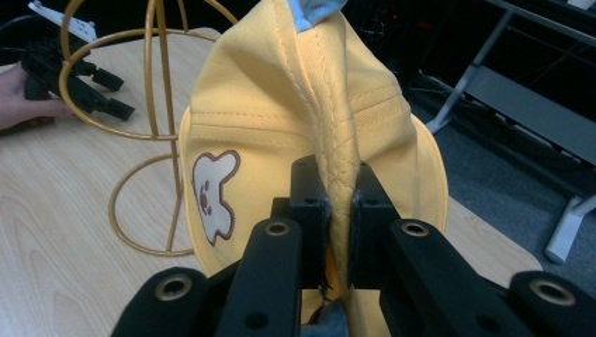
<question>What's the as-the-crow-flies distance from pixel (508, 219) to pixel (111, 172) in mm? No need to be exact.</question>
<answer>1507 mm</answer>
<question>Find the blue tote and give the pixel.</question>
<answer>no blue tote in view</answer>
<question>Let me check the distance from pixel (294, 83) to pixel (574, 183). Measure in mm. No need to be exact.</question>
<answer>2085 mm</answer>
